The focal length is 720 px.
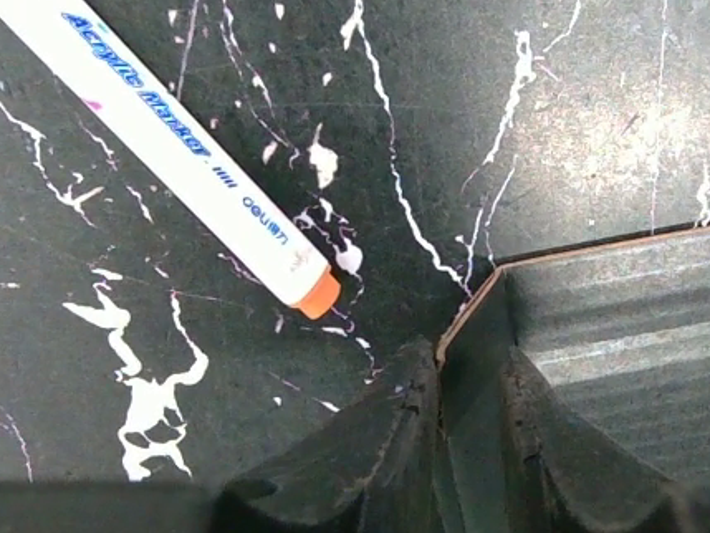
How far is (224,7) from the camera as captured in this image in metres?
0.138

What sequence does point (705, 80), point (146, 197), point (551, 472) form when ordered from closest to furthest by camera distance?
1. point (551, 472)
2. point (705, 80)
3. point (146, 197)

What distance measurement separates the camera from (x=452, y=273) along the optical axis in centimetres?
16.0

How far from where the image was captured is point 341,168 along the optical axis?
0.151m

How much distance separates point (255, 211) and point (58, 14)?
0.048 metres

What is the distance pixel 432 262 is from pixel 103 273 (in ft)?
0.235

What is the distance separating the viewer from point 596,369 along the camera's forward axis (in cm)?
16.9

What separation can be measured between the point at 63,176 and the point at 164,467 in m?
0.079

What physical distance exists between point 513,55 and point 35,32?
0.087 m

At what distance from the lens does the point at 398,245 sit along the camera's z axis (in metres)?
0.158

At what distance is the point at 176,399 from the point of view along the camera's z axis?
182 millimetres

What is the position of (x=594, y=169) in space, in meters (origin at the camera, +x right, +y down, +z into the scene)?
(0.051, -0.021, 0.147)

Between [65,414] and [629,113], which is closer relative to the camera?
[629,113]

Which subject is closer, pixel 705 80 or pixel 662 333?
pixel 705 80

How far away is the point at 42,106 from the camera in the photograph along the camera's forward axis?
0.150 metres

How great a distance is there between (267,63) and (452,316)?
0.068 meters

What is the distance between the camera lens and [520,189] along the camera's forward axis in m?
0.150

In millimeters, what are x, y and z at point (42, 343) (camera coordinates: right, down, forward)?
(-70, 18, 176)

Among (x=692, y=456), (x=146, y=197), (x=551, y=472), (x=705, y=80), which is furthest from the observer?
(x=692, y=456)

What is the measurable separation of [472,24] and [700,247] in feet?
0.237

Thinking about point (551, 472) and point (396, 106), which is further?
point (396, 106)

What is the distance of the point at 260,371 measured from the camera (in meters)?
0.176

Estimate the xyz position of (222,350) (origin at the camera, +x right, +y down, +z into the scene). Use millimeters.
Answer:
(-30, 20, 174)
